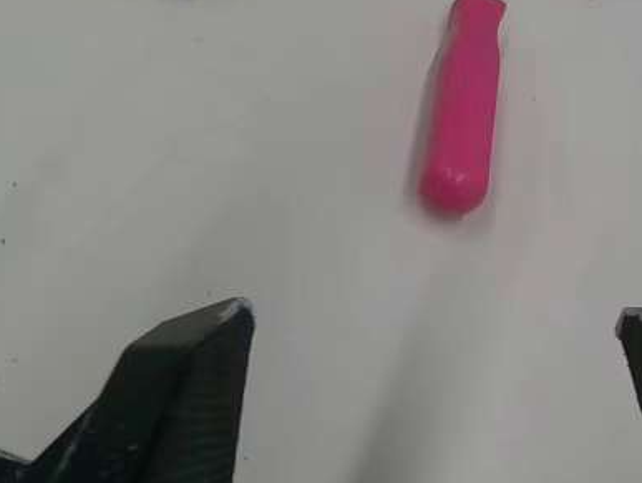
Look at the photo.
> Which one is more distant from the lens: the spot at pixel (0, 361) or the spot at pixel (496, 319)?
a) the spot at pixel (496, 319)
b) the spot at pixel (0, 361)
a
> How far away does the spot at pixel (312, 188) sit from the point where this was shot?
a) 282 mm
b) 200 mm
b
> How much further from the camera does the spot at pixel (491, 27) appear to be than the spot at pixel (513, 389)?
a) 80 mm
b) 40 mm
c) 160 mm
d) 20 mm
b
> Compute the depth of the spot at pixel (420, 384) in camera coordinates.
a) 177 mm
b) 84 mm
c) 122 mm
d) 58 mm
a
